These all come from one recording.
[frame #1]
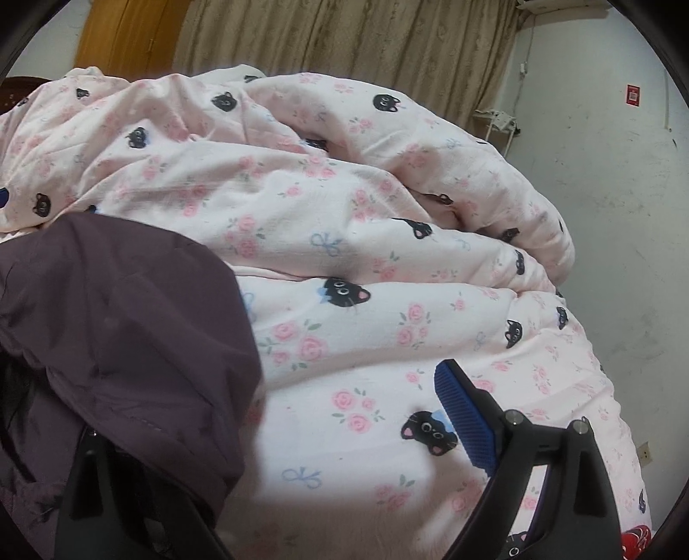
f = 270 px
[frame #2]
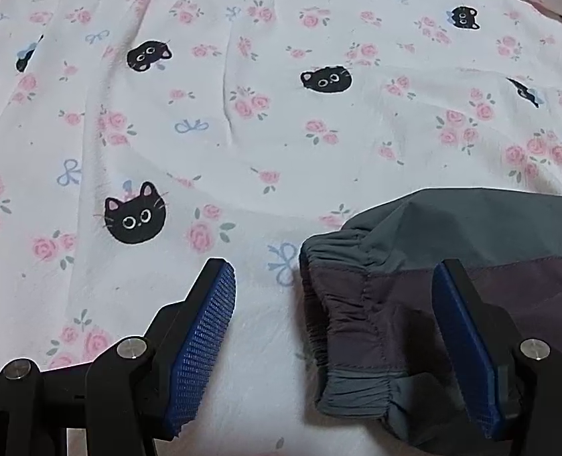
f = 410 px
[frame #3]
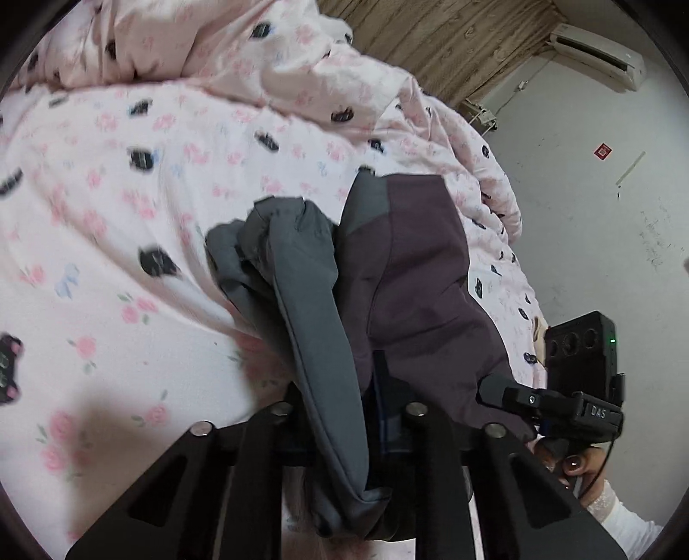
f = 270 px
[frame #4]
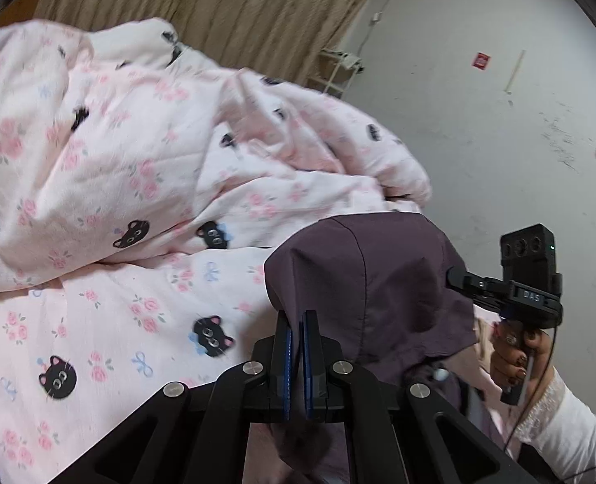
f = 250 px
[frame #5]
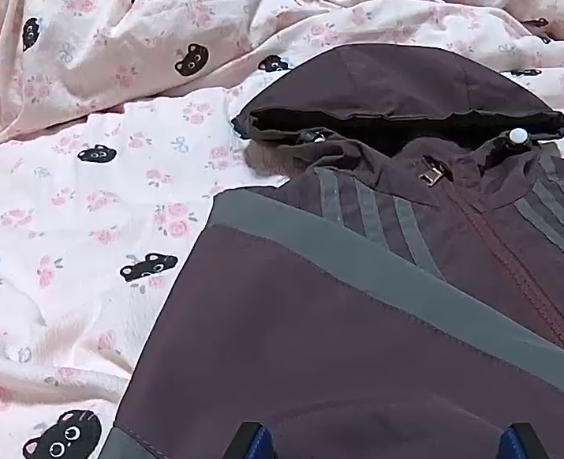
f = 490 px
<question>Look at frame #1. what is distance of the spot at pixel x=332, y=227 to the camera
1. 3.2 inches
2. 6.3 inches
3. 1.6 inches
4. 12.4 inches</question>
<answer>2</answer>
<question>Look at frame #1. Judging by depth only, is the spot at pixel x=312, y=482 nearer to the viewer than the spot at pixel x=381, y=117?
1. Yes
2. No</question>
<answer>1</answer>
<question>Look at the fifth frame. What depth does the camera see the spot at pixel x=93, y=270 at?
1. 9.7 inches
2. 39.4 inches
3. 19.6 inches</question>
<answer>1</answer>
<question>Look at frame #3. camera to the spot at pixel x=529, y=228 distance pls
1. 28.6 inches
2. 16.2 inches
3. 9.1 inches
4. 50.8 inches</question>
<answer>4</answer>
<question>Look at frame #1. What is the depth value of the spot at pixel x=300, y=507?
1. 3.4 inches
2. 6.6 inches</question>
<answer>1</answer>
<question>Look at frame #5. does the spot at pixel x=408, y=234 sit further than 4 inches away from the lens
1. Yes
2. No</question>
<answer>1</answer>
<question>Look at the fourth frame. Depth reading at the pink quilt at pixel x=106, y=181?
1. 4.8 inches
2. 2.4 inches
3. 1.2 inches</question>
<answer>1</answer>
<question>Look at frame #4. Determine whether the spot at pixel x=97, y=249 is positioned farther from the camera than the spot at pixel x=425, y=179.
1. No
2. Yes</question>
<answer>1</answer>
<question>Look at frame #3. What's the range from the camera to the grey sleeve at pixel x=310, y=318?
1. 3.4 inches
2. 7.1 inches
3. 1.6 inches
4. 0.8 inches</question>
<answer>1</answer>
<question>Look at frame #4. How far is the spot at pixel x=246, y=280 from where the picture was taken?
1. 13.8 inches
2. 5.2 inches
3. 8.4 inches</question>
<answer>3</answer>
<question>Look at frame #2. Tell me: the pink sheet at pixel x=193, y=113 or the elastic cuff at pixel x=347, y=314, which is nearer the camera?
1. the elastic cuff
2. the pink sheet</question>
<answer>1</answer>
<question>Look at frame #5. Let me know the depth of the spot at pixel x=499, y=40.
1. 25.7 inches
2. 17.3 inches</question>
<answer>2</answer>
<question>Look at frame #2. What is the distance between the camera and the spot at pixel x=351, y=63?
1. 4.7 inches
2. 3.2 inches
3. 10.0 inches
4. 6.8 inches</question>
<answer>3</answer>
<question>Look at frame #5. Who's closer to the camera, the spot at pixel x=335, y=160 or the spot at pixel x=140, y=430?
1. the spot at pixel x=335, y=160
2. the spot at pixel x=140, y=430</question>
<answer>2</answer>
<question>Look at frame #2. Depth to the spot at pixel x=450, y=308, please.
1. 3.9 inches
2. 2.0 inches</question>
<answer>1</answer>
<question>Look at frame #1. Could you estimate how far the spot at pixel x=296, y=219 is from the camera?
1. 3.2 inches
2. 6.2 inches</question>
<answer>2</answer>
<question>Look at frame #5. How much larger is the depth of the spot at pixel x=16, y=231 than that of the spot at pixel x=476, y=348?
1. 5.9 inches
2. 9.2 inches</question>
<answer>1</answer>
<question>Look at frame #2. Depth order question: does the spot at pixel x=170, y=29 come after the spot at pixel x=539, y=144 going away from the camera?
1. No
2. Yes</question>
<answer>2</answer>
